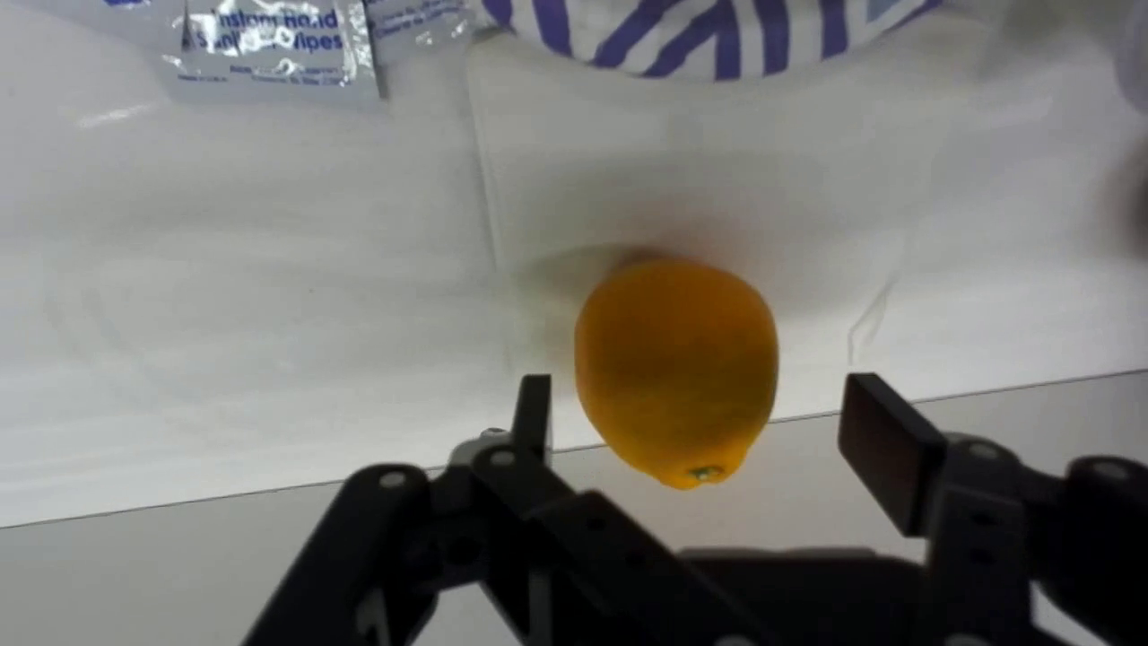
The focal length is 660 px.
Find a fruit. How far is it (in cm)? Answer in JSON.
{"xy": [677, 367], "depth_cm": 17.7}
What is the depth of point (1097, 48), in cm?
16.7
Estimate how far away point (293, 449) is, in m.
0.281
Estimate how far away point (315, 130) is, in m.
0.180
